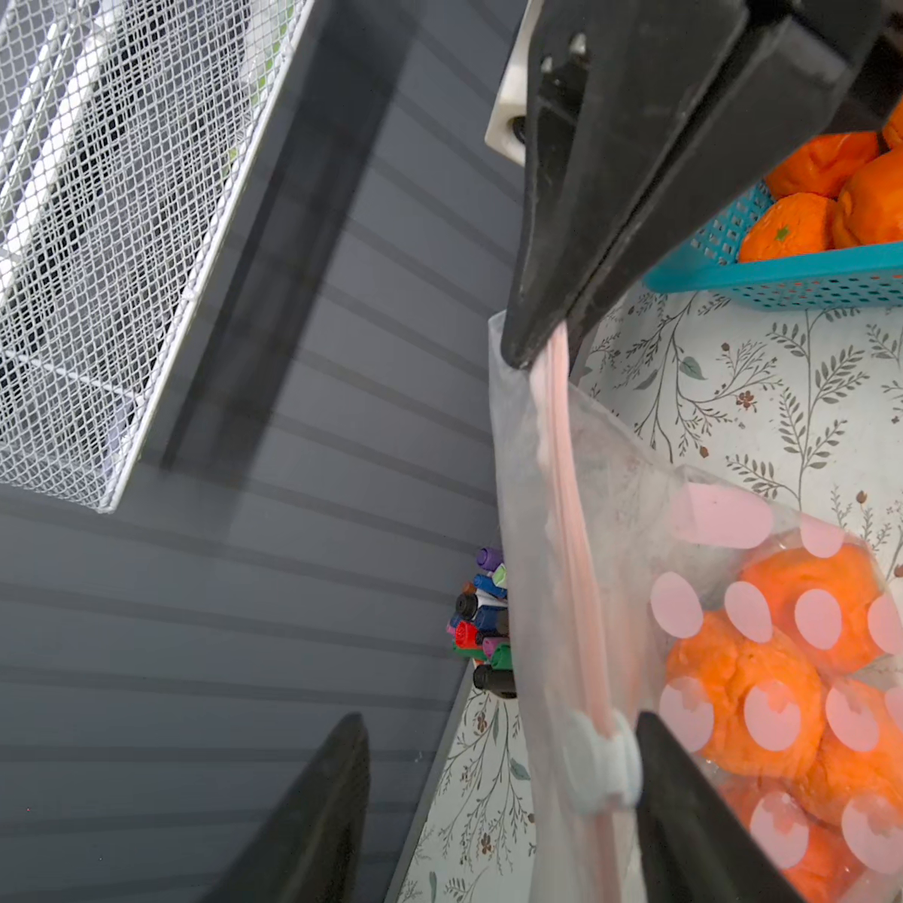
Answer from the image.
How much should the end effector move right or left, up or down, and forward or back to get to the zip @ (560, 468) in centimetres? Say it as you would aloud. right one centimetre, up four centimetres and forward three centimetres
